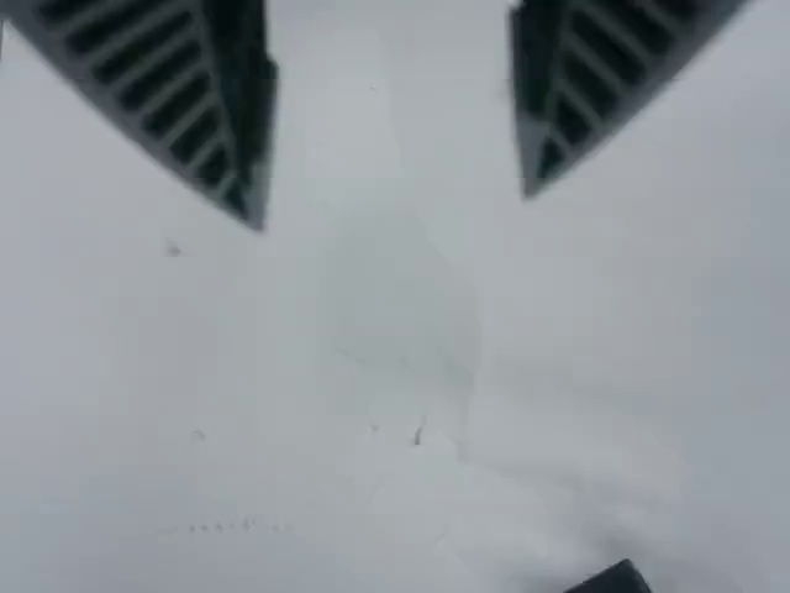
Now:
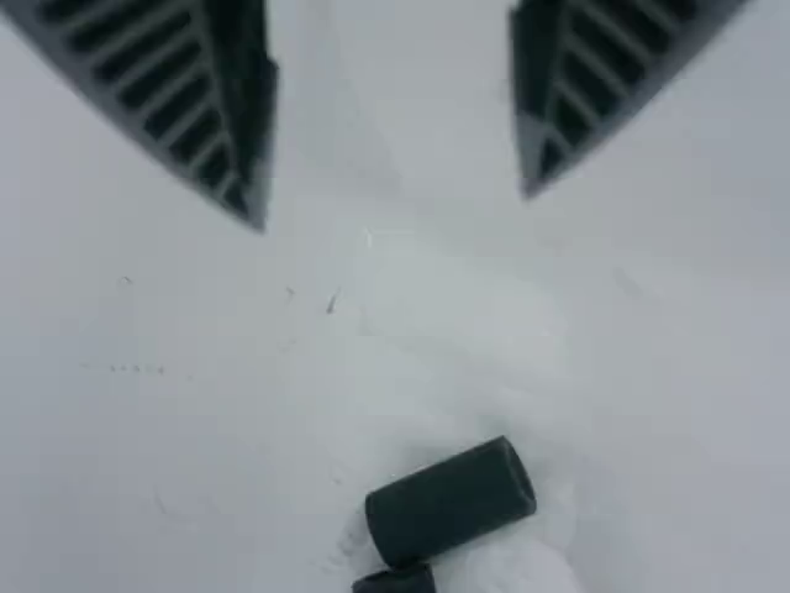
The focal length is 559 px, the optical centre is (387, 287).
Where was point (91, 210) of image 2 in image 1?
[28, 200]
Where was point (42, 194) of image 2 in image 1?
out of view
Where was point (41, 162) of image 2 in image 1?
out of view
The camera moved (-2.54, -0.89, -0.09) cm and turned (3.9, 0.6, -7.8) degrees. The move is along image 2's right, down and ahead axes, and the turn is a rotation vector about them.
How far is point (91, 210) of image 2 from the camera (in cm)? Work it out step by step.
Match in image 1: (28, 200)
Lens distortion: small
Corrected for the turn = (28, 200) rotated by (-3.9, -0.6, 7.8) degrees = (36, 190)
Disparity in x = 36 - 91 = -55 px
Pixels from centre = 36 - 387 = -351 px
Depth = (focal length * move right - pixels from centre * move ahead) / disparity = (559 * (-2.54) - (-351) * (-0.09)) / (-55) = (-1419.86 - 31.59) / (-55) = -1451.45 / (-55) = 26.4 cm
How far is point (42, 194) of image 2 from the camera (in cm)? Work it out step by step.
Match in image 1: out of view, so can't triangulate
Depth by eye: about 26.0 cm
